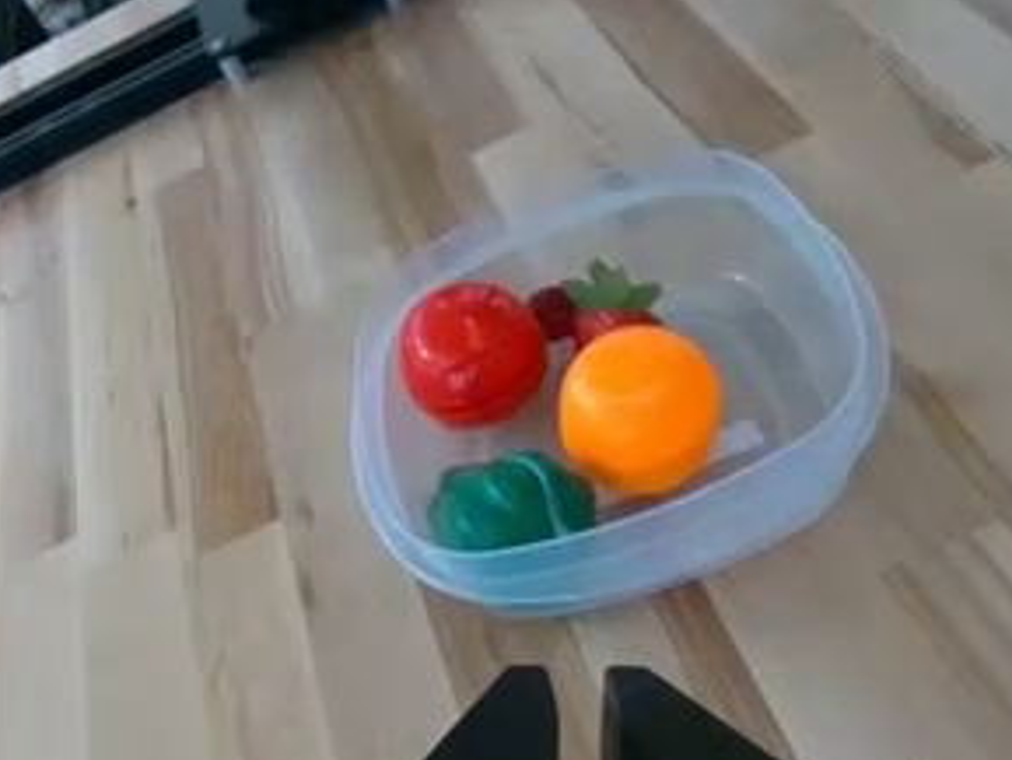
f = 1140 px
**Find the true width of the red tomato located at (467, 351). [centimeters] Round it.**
5

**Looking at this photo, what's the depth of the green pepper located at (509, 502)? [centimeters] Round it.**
36

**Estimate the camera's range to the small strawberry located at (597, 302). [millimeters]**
426

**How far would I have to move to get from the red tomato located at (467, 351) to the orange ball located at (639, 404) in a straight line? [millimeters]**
75

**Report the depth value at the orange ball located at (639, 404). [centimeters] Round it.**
35

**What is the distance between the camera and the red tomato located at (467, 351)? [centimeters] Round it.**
40

